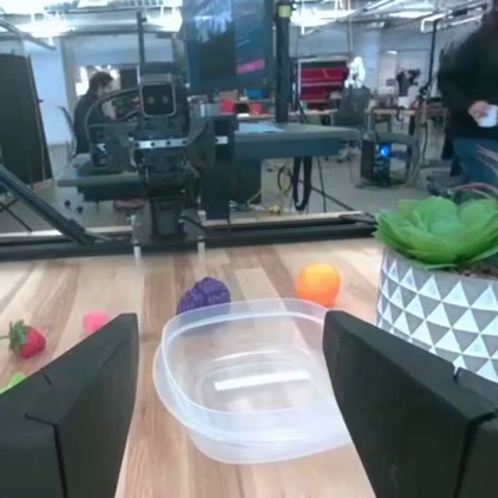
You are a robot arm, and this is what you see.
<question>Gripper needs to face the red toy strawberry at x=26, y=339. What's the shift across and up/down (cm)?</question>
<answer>Left 17.7 centimeters, down 19.0 centimeters.</answer>
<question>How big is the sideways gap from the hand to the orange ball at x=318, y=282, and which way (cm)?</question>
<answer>Right 14.2 centimeters.</answer>
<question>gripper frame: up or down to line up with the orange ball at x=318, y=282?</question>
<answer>Down.</answer>
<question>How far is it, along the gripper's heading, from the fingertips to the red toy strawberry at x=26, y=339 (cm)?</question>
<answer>30.2 centimeters.</answer>
